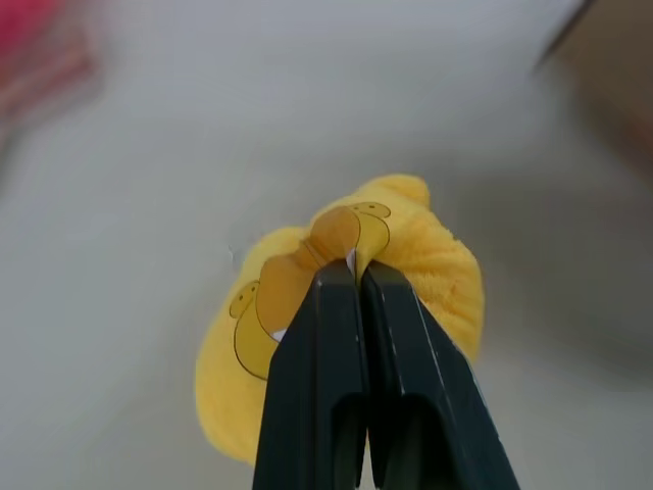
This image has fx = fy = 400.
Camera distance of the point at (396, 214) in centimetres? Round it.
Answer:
12
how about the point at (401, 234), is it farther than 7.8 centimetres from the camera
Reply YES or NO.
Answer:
YES
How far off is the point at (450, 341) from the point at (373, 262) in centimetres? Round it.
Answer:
3
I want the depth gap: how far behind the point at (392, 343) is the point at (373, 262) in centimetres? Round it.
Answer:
3
